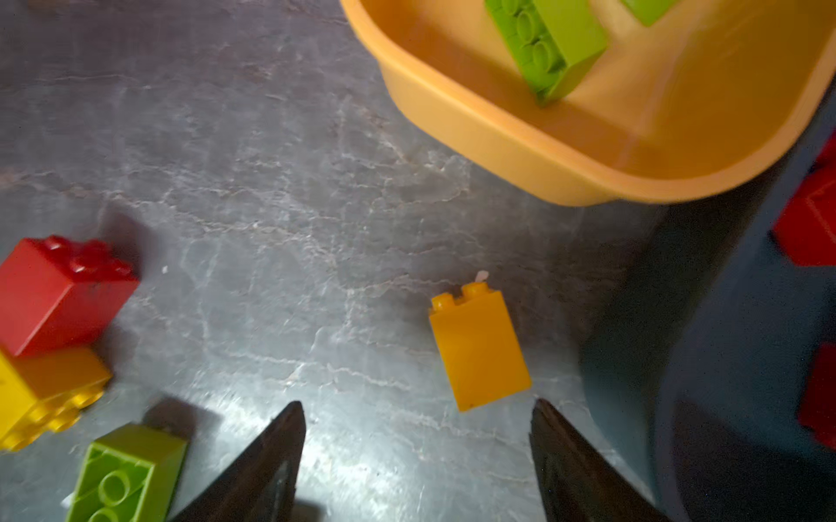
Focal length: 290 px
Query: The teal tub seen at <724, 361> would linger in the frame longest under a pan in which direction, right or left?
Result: right
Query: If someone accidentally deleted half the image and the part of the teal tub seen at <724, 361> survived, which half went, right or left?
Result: left
